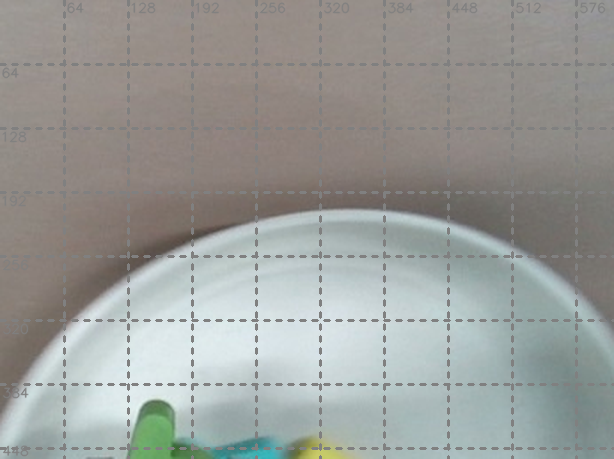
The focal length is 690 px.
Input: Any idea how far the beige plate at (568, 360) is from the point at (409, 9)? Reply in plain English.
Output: About 113mm, straight-line.
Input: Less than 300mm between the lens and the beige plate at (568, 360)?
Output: yes
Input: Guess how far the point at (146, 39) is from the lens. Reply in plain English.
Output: The depth is 191mm.
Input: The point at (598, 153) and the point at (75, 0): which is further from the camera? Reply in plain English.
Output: That's the point at (598, 153).
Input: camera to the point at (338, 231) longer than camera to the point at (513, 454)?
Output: no
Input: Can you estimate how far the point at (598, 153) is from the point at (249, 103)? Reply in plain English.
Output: Around 109mm.
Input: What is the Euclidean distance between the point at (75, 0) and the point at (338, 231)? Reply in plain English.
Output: Just about 97mm.
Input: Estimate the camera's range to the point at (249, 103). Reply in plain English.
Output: Approximately 200mm.
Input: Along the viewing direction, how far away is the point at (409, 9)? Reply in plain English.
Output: That's 205mm.
